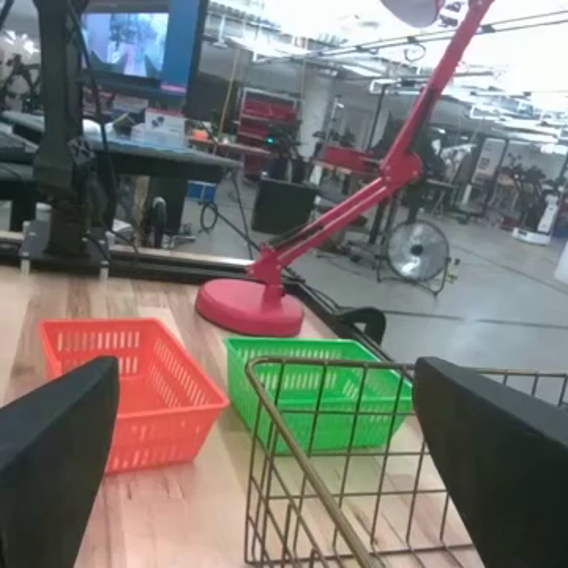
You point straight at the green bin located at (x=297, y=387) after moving 0.063 metres right and 0.206 metres down.
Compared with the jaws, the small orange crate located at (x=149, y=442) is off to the left.
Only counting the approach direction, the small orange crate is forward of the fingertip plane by 0.202 metres.
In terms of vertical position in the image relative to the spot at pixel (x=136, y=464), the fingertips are further up.
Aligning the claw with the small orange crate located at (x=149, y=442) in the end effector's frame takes 0.061 metres left and 0.172 metres down.
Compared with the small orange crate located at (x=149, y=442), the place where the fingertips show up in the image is higher.
